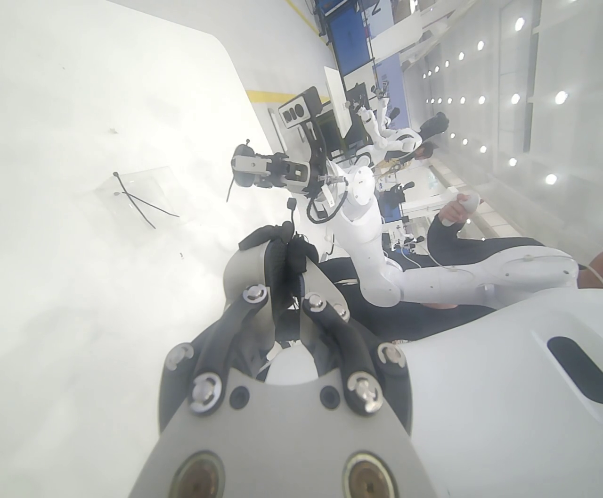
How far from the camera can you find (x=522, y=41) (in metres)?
3.76

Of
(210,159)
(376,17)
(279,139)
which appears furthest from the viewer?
(376,17)

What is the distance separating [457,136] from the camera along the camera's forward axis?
5.55 metres

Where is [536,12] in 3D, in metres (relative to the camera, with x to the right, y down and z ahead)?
(4.095, -3.906, 3.483)

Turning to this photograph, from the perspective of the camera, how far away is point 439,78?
17.608ft

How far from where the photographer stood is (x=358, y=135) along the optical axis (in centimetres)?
285.0

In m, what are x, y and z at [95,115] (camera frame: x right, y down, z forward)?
(-0.279, -0.189, 0.301)

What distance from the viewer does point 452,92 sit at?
5.30 m

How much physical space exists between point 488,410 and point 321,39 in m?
7.17

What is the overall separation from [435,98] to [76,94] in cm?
768.9

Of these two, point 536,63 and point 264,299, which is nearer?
point 264,299

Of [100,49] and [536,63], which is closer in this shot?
[100,49]

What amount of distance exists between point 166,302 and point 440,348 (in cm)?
43.8

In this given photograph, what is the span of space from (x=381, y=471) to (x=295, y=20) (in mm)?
5554

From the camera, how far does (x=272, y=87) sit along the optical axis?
238.7 cm

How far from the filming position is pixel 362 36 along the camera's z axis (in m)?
5.09

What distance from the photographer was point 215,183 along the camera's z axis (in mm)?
478
